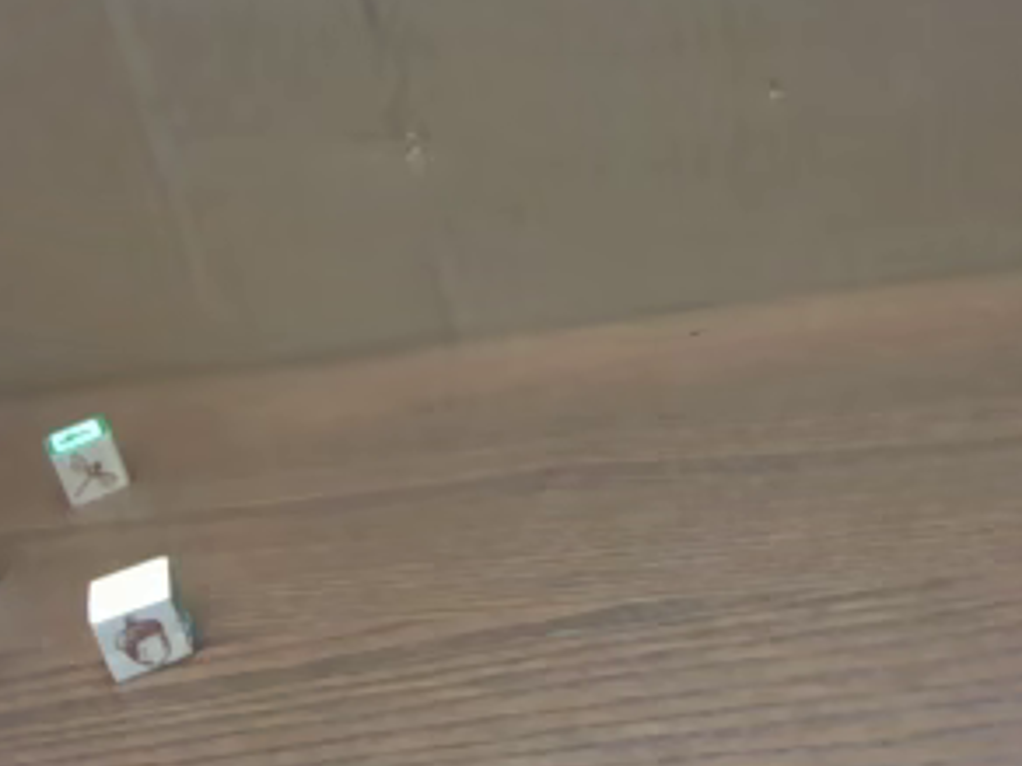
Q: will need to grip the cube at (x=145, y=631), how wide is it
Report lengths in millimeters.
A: I'd put it at 32 millimeters.
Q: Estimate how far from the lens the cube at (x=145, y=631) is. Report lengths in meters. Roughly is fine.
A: Roughly 0.42 meters.
